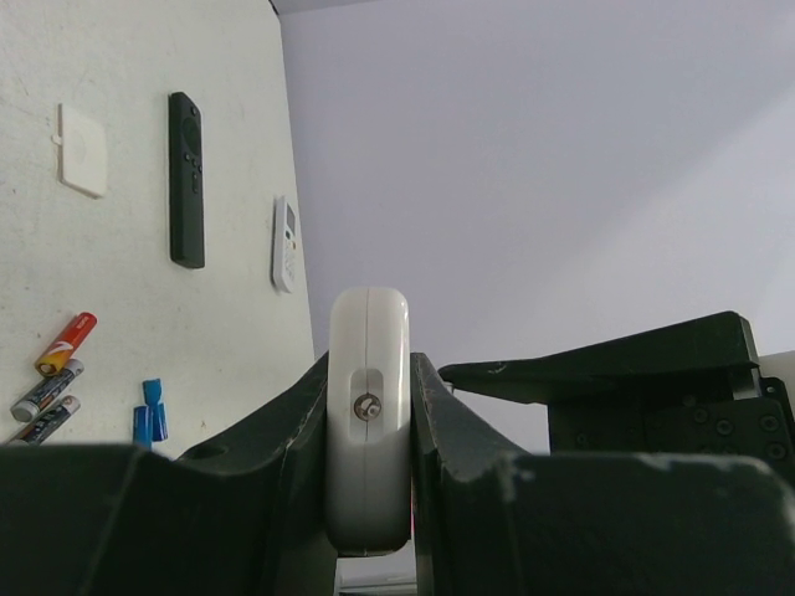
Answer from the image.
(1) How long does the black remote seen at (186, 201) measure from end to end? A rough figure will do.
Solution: Somewhere around 153 mm.
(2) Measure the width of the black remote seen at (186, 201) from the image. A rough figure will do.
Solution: That'd be about 26 mm.
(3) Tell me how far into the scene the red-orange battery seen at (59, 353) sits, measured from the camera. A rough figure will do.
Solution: Somewhere near 251 mm.
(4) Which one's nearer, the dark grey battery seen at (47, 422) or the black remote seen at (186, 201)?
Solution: The dark grey battery, I think.
